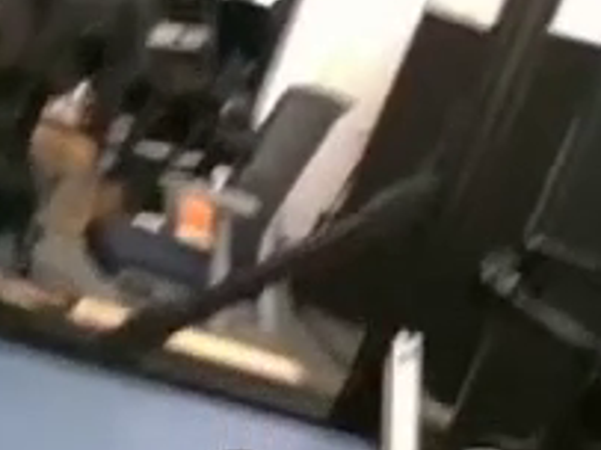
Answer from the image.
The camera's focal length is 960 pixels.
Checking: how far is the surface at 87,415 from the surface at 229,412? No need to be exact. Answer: about 17 cm
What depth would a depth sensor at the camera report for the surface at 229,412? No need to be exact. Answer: about 84 cm
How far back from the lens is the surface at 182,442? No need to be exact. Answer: about 73 cm
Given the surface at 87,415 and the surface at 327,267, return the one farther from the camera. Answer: the surface at 327,267
